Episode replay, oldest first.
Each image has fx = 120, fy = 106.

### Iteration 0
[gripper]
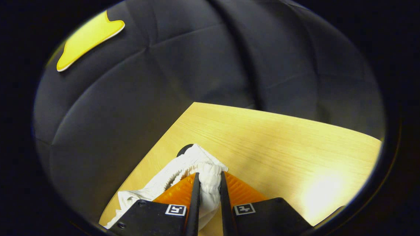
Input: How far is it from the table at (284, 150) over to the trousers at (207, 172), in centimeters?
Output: around 12.6 centimeters

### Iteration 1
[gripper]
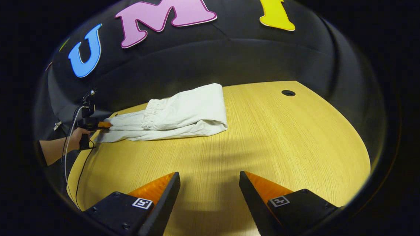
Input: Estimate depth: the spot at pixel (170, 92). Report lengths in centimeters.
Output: around 49.5 centimeters
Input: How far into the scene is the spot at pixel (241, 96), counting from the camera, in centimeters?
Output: around 40.9 centimeters
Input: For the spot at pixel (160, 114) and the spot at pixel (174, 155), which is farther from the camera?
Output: the spot at pixel (160, 114)
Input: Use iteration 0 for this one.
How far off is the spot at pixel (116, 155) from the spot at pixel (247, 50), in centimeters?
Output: around 53.5 centimeters
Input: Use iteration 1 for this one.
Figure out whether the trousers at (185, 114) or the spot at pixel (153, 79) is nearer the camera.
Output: the trousers at (185, 114)
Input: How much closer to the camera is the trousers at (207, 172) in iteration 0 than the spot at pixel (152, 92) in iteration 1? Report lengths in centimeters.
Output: 35.8 centimeters
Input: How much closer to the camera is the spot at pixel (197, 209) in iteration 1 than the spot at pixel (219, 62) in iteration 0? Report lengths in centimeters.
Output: 22.0 centimeters
